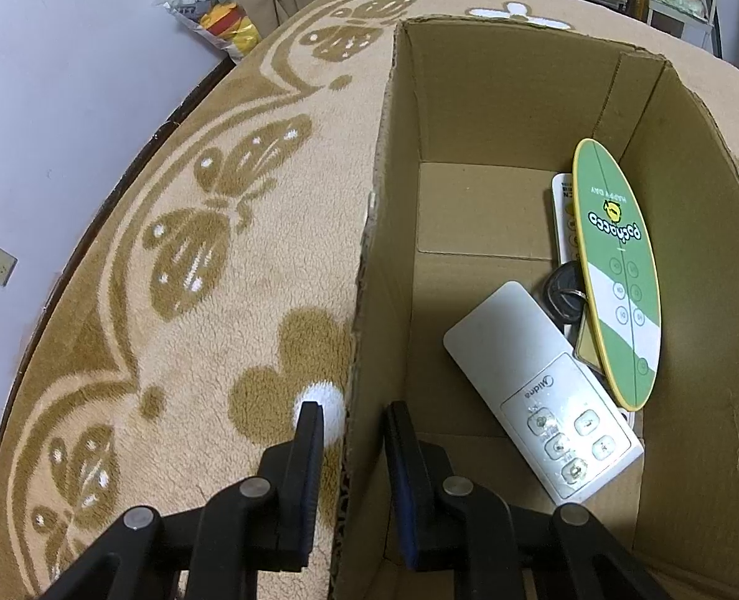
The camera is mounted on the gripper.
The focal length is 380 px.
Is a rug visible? yes
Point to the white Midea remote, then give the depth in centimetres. [545, 392], 15.9 cm
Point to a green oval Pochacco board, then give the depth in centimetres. [616, 271], 16.1 cm
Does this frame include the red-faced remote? no
